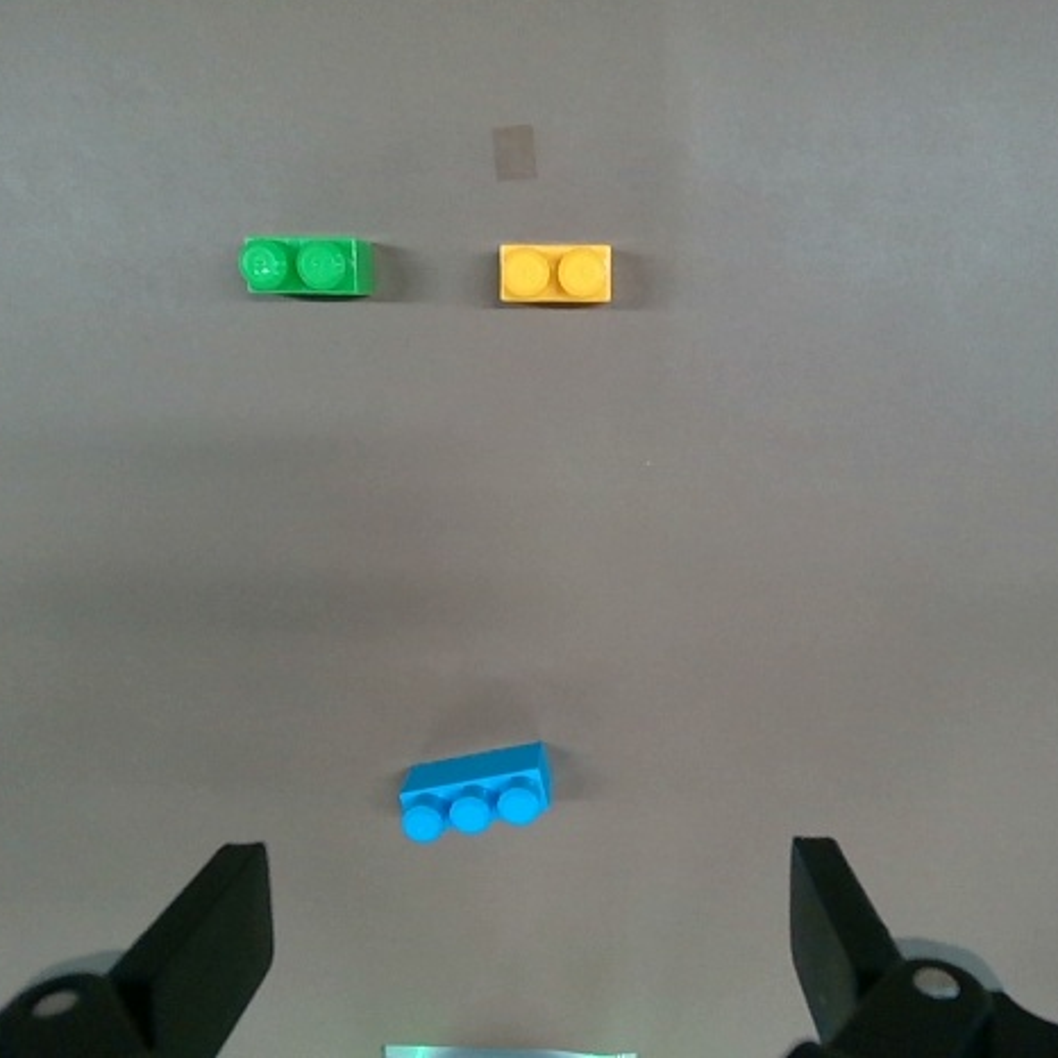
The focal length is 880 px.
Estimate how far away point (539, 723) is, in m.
0.602
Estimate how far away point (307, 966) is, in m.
0.650
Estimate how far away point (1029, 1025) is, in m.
0.104
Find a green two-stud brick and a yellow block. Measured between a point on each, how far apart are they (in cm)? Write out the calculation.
Green two-stud brick: at (278, 264), depth ≈ 47.7 cm
Yellow block: at (534, 273), depth ≈ 48.9 cm
Gap in the image plane ≈ 13.9 cm
Depth gap = 48.9 − 47.7 = 1.2 cm
Straight-line distance = √(gap in the image plane² + depth gap²) = √(13.9² + 1.2²) = 14.0 cm
